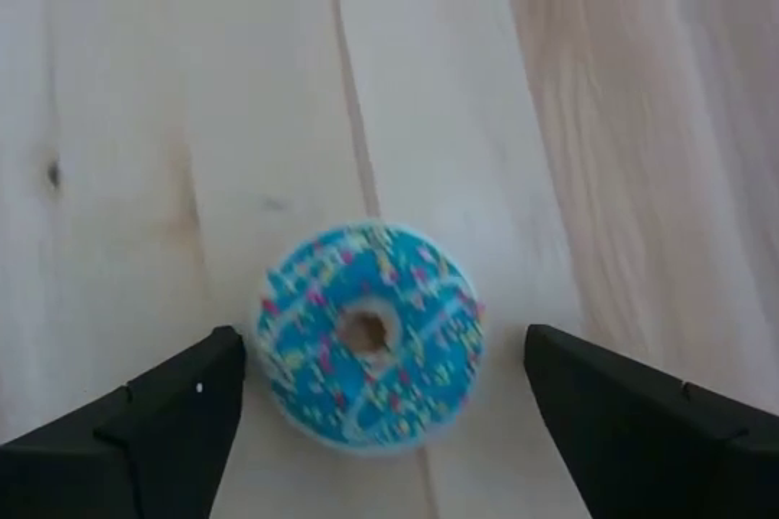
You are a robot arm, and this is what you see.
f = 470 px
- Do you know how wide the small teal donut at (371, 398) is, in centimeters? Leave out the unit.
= 4.4
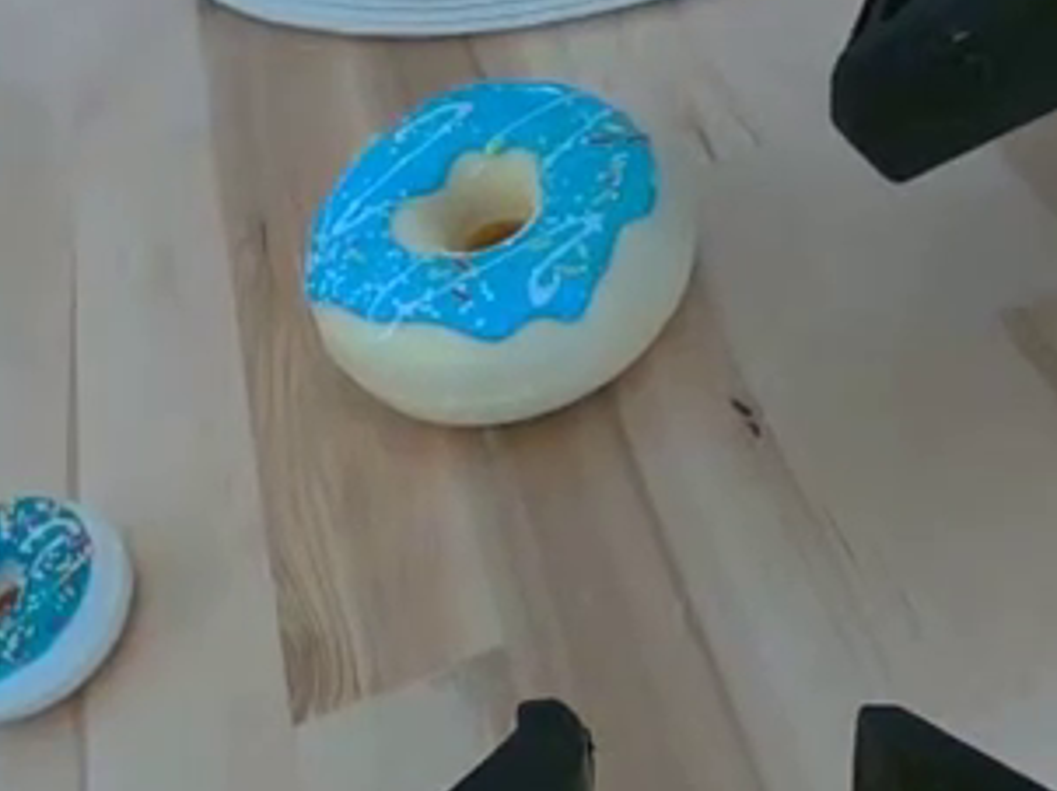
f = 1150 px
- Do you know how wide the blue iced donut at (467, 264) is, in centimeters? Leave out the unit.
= 7.5
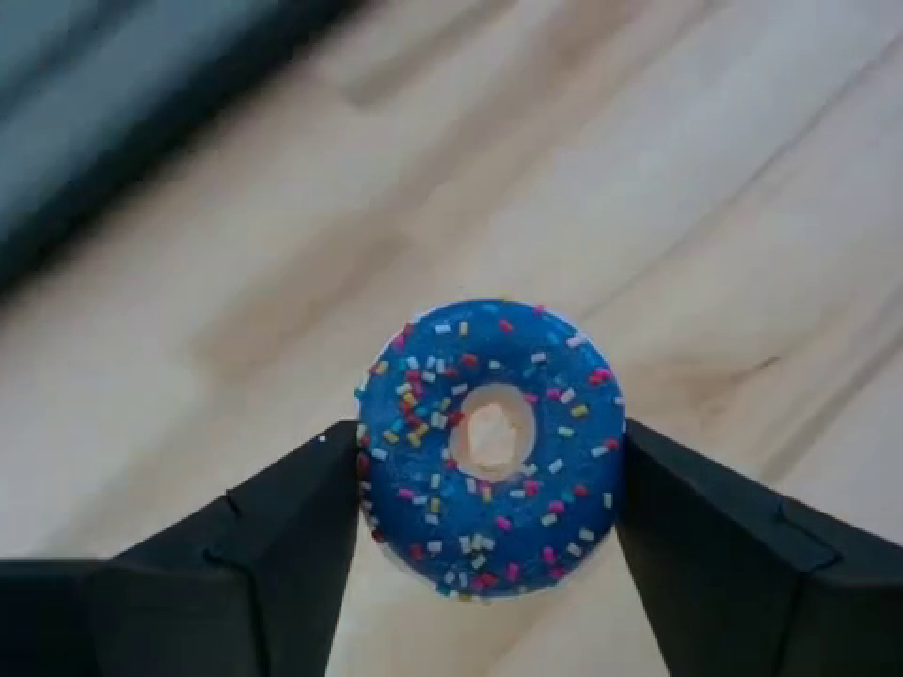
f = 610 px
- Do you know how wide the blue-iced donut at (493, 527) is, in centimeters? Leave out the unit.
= 4.0
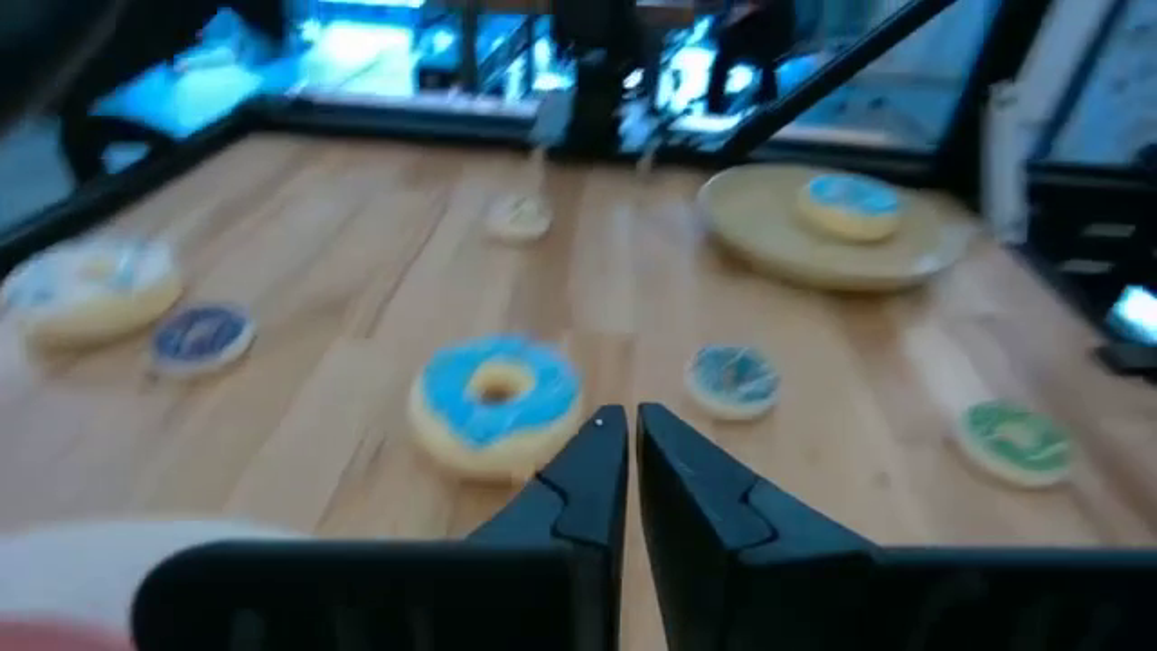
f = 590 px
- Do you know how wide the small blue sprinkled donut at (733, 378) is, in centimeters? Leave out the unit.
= 4.9
